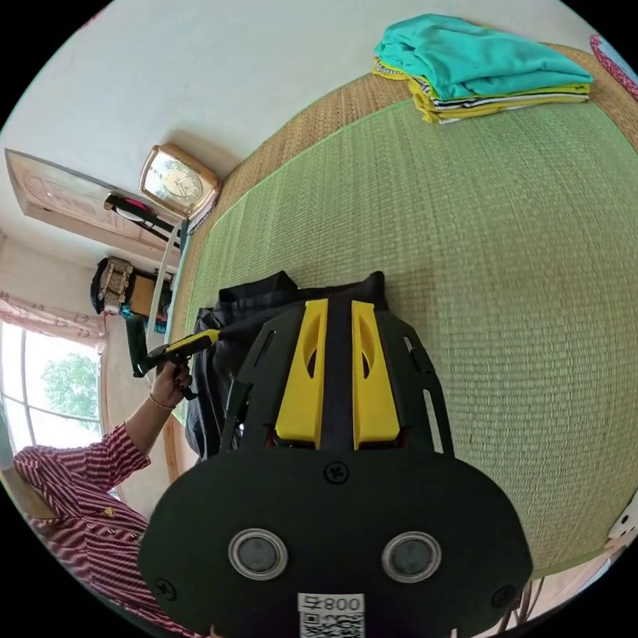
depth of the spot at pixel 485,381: 0.135 metres.
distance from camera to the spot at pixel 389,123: 0.240 metres.
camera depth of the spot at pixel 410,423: 0.061 metres.
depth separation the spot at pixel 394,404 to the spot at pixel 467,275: 0.091 metres.
